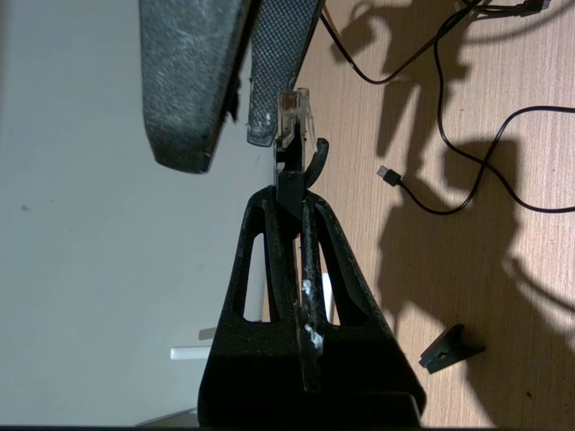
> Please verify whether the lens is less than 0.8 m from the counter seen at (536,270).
Yes
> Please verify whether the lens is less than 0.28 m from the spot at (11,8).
No
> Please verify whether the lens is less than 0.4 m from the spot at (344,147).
No
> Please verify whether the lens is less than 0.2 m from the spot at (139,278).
No
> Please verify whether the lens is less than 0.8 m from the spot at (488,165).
Yes
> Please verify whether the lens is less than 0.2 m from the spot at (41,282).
No
